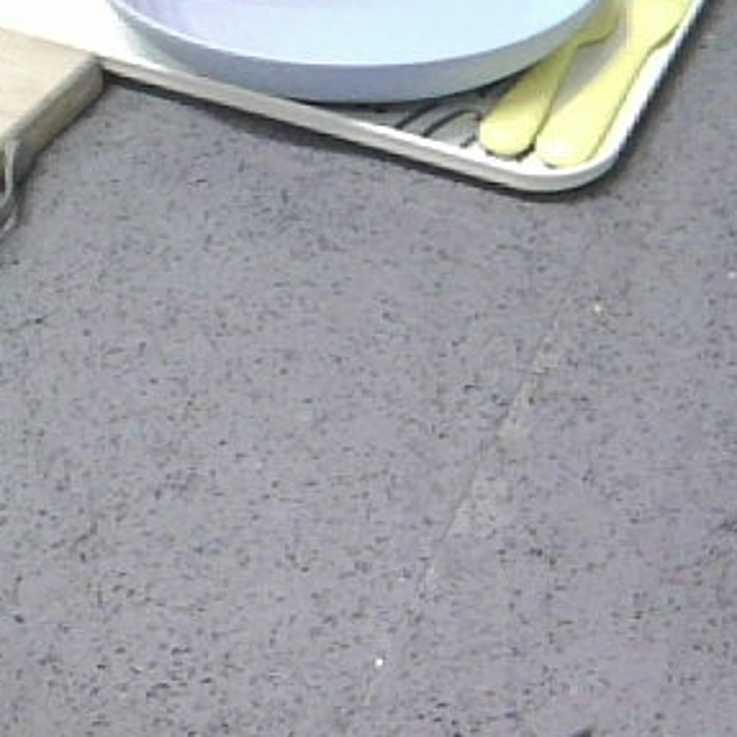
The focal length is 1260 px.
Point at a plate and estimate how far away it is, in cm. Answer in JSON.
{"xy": [317, 32], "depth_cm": 55.5}
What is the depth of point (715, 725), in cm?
35.6
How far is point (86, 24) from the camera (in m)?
0.548
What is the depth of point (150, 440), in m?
0.409
